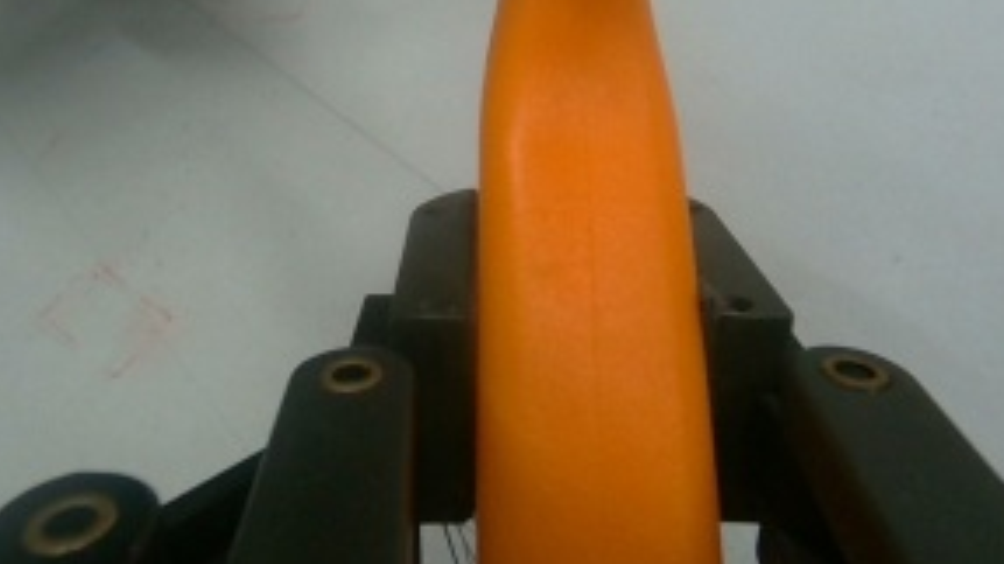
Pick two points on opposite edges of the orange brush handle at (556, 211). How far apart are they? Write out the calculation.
True span ≈ 2.2 cm
Endpoints: (480, 213), (683, 208)
Span in the image = √((683 − 480)² + (213 − 208)²) = 203 px
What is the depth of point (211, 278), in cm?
23.8
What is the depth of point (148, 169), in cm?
27.4
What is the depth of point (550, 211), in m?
0.082
